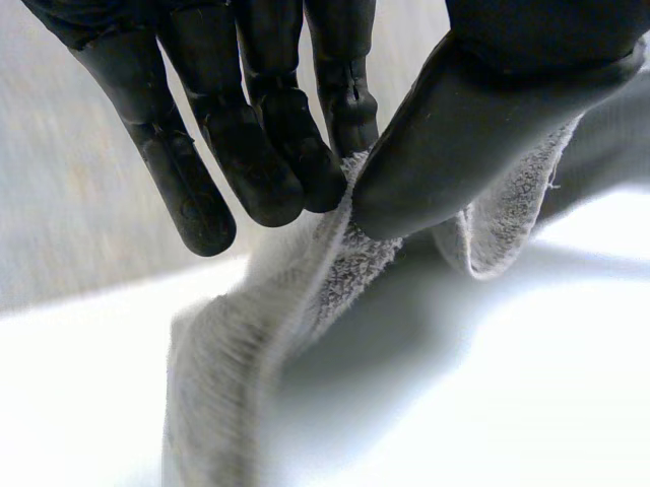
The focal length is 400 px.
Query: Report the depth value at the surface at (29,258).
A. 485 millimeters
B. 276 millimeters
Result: A. 485 millimeters
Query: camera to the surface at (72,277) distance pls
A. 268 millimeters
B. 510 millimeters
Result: B. 510 millimeters
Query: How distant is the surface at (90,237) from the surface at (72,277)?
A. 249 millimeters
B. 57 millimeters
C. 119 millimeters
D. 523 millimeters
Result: B. 57 millimeters
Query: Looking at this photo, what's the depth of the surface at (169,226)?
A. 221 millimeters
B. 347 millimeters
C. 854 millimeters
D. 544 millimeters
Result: D. 544 millimeters
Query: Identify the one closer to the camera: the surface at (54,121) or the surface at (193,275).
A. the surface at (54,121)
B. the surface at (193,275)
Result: A. the surface at (54,121)
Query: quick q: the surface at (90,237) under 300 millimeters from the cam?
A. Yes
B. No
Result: B. No
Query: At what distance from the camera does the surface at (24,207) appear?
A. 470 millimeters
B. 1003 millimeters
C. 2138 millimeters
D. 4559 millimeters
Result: A. 470 millimeters
